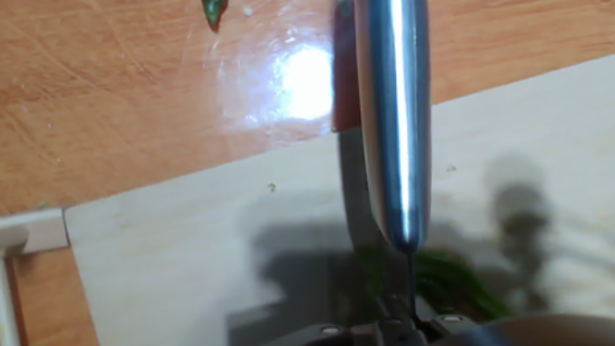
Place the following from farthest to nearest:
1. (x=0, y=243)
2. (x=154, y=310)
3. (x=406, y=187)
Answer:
(x=154, y=310) > (x=0, y=243) > (x=406, y=187)

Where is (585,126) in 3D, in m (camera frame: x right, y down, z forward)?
(0.134, -0.022, 0.293)

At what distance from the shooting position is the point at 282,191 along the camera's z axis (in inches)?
11.36

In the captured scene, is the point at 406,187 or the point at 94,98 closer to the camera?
the point at 406,187

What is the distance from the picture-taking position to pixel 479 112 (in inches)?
11.48

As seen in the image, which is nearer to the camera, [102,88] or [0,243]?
[0,243]

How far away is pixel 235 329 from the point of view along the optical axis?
28.9cm

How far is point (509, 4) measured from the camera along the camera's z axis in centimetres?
30.7

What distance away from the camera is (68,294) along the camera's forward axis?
0.995 ft

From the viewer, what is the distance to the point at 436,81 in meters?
0.306

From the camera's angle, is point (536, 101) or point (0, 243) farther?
point (536, 101)

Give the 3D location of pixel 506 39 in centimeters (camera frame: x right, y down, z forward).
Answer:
(10.1, -6.8, 30.7)

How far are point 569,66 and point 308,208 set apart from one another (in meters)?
0.144

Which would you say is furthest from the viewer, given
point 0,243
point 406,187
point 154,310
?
point 154,310

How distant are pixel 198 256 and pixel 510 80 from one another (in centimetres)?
18.0

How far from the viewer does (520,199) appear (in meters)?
0.292

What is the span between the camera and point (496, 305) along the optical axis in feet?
0.959

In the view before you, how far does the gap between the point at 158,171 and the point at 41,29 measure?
92mm

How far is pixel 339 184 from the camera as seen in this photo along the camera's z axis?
11.40 inches

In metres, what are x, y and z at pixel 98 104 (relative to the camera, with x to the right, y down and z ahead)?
(-0.106, -0.035, 0.302)

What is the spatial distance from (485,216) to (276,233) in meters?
0.102

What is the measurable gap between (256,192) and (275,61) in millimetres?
68

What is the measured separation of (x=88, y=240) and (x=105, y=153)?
45 mm
